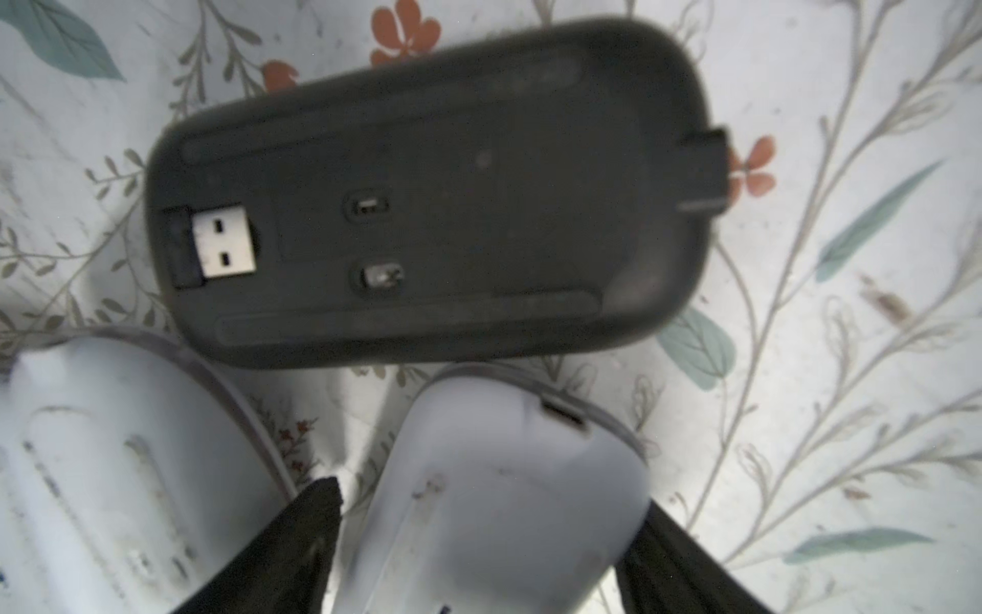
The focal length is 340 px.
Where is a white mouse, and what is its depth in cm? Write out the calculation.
Pixel: (505, 451)
Edge pixels: (381, 476), (616, 560)
Size in pixels = √((616 - 381)² + (560 - 476)²) = 250 px
True size ≈ 5.2 cm
Depth = focal length · true size / size in pixels = 340 · 5.2 / 250 = 7.1 cm
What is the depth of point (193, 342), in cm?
7.6
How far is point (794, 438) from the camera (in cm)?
8.7
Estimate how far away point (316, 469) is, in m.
0.11
